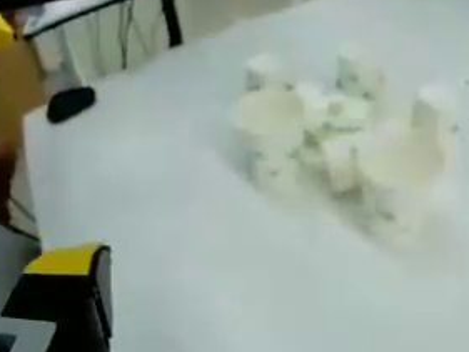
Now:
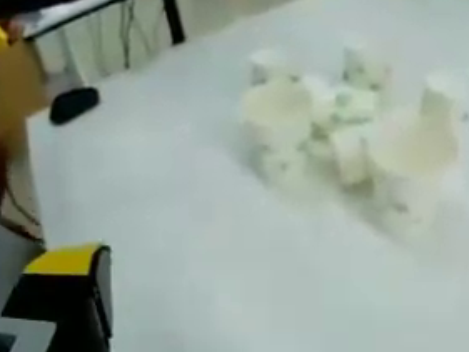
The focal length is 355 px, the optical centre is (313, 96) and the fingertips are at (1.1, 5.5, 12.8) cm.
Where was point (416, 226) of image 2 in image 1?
[404, 234]
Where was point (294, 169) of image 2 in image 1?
[286, 175]
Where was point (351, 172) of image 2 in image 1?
[341, 180]
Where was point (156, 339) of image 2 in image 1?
[154, 340]
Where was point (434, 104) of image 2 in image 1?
[424, 115]
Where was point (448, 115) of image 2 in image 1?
[435, 127]
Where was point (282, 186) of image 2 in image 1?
[275, 191]
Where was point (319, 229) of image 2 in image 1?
[312, 234]
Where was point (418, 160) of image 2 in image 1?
[406, 170]
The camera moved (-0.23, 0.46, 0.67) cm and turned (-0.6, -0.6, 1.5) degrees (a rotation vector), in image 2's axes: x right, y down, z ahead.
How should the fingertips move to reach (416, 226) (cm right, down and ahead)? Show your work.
Same point in image 1: (404, 234)
Lens distortion: too large to triangulate
Estimated depth ≈ 27.5 cm
Right of the camera ≈ 8.6 cm
Down from the camera ≈ 10.8 cm
From the fingertips = (right, down, depth) − fingertips = (8.6, 10.8, 27.5) − (1.1, 5.5, 12.8) = (7.5, 5.3, 14.7) cm
Would the fingertips close on that exact spot? no
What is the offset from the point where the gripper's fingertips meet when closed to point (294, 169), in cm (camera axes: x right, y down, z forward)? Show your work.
Same point in image 1: (286, 175)
Lens distortion: small
Without the rotation = (286, 175) rotated by (0.6, 0.6, -1.5) degrees = (292, 172)
Disparity in y = 172 − 169 = 3 px, too small to triangulate
Estimated depth ≈ 33.7 cm
Right of the camera = (x − centre x) × depth ÷ focal length = (294 − 313) × 33.7 ÷ 355 = -1.8 cm
Down from the camera = (y − centre y) × depth ÷ focal length = (169 − 96) × 33.7 ÷ 355 = 6.9 cm
From the fingertips = (right, down, depth) − fingertips = (-1.8, 6.9, 33.7) − (1.1, 5.5, 12.8) = (-2.9, 1.4, 20.9) cm
Would the fingertips close on that exact spot? no
